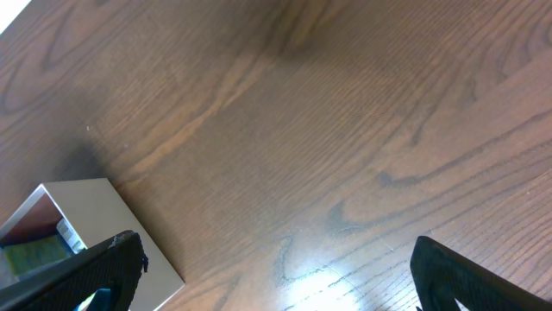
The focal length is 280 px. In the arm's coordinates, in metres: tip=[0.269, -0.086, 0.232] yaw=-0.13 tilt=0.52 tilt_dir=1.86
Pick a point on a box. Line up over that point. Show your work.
Box: pixel (84, 201)
Spot straight below the gripper: (320, 193)
Offset right in the image ~ -0.279 m
Offset up in the image ~ -0.014 m
Image right, in the arm's axes = (cos(yaw), sin(yaw)) = (cos(-0.13), sin(-0.13)) = (0.992, -0.130)
Image up, in the arm's axes = (-sin(yaw), cos(yaw)) = (0.130, 0.992)
Move = offset right * image right + offset up * image up = -0.279 * (0.992, -0.130) + (-0.014) * (0.130, 0.992) = (-0.279, 0.022) m
Target = tip + move = (0.269, -0.086) + (-0.279, 0.022) = (-0.010, -0.064) m
Distance to move = sqrt((-0.279)**2 + 0.022**2) = 0.280 m
Lined up to begin with (within 0.02 m)? 0.280 >= 0.02, so no
